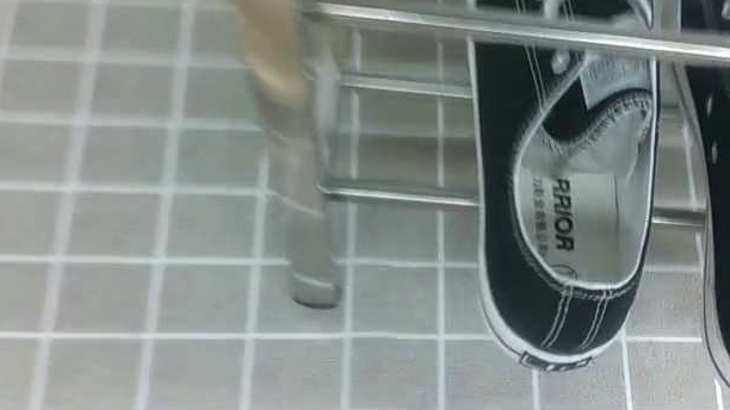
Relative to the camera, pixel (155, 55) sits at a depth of 628mm.
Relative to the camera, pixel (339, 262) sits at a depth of 576mm.
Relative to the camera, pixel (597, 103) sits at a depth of 446mm.
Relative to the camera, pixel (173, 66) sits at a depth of 625mm.
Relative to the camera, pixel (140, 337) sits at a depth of 559mm.
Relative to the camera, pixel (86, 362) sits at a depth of 554mm.
